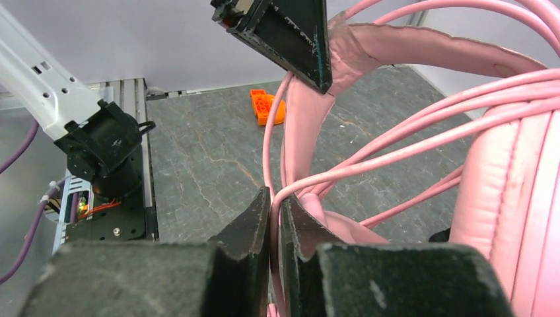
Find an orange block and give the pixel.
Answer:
[267,105]

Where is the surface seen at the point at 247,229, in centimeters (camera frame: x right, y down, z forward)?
(-0.9, 2.2, 8.8)

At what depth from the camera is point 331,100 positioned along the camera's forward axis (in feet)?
0.756

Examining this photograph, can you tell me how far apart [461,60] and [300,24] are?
99 millimetres

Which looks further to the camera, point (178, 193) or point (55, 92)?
point (178, 193)

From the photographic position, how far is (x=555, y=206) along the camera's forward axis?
94 millimetres

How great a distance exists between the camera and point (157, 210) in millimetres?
437

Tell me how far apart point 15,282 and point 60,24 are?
1.495ft

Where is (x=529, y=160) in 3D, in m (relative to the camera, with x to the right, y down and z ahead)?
(0.089, 0.000, 0.100)

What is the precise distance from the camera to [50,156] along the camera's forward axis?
485mm

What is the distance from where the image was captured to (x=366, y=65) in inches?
8.32

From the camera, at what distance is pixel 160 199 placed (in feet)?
1.475

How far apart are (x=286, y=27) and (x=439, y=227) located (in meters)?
0.423

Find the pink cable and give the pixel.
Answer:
[273, 198]

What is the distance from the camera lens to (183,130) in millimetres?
558

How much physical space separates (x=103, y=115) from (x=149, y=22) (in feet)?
1.068

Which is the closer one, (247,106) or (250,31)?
(250,31)

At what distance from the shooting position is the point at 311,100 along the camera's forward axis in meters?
0.215

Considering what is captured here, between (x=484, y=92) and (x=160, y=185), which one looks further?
(x=160, y=185)
